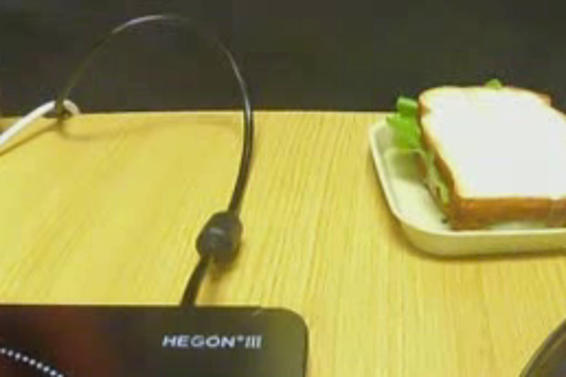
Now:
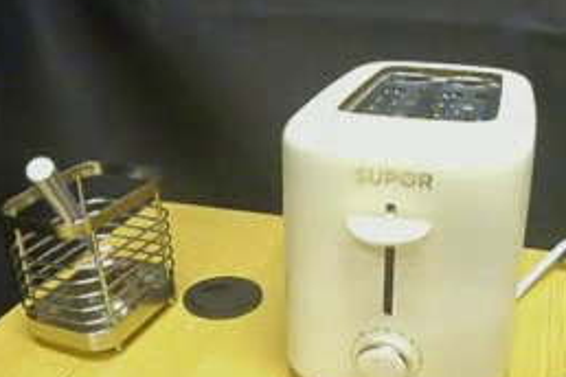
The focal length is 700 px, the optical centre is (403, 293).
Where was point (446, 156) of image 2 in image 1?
out of view
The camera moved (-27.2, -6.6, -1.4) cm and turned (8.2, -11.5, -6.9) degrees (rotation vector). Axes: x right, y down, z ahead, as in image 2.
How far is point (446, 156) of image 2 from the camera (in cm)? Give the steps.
Same point in image 1: out of view, so can't triangulate
Estimated depth ≈ 29.0 cm
